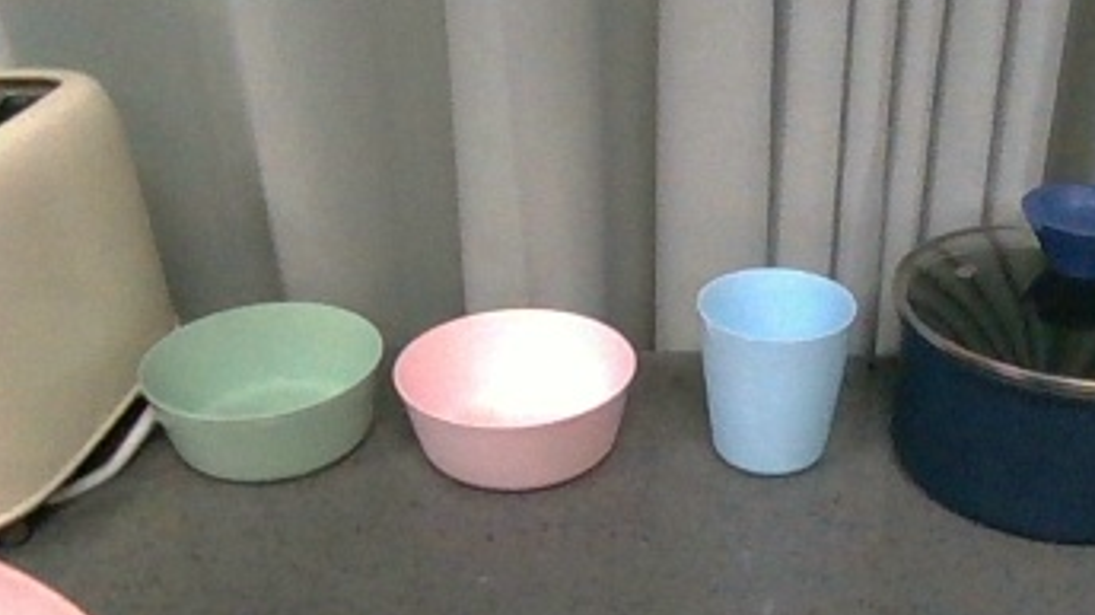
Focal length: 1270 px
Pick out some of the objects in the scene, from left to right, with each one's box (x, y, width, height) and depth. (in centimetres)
- green bowl: [140, 303, 242, 178], 66.5 cm
- pink bowl: [392, 309, 245, 182], 66.2 cm
- light blue cup: [697, 268, 159, 207], 57.6 cm

